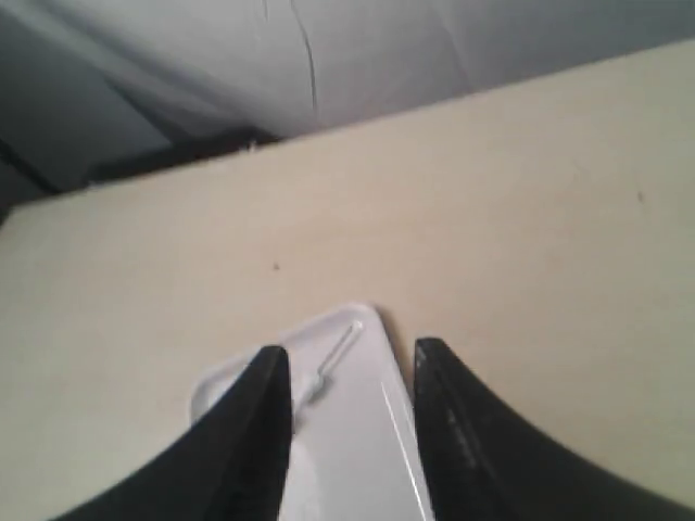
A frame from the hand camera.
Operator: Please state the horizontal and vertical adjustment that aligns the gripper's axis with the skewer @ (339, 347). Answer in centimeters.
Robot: left by 0.4cm, then down by 17.2cm
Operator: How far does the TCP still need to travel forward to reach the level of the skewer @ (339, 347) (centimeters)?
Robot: 29.0cm
